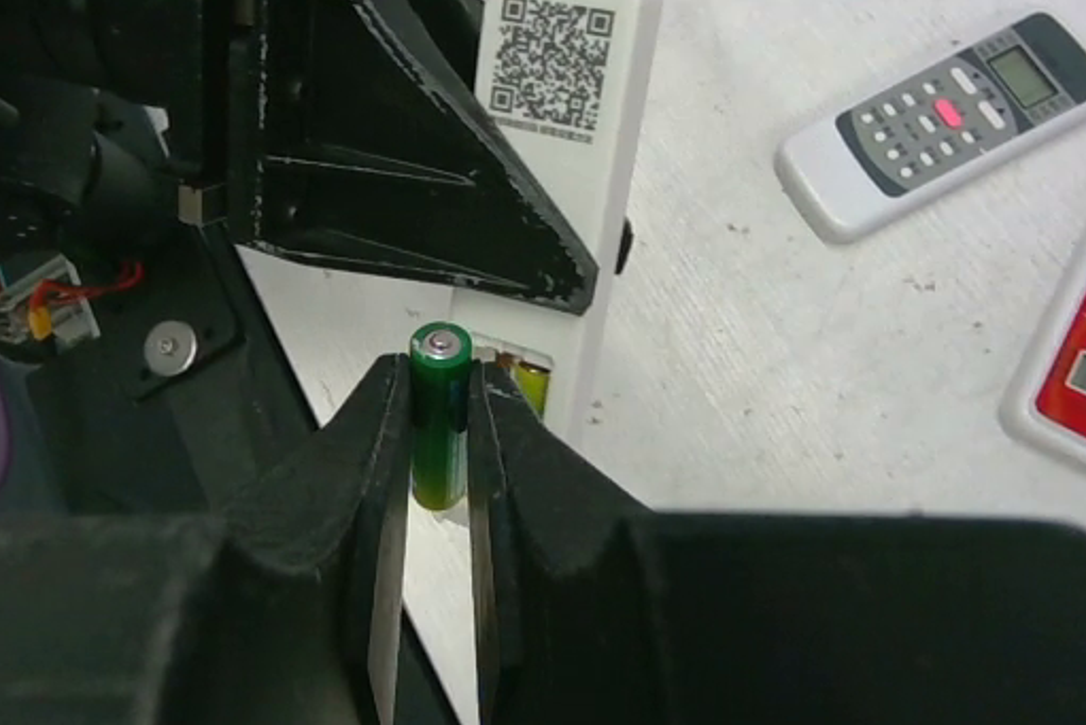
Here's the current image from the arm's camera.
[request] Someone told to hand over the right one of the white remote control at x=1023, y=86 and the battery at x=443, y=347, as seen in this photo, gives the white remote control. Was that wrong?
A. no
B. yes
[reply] A
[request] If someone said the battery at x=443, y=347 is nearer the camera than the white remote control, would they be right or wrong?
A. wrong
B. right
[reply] B
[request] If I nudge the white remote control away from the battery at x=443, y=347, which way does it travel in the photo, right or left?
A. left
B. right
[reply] B
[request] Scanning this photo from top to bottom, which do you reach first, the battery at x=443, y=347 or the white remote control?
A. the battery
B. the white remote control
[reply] B
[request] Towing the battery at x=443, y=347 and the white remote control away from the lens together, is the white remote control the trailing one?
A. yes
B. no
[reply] B
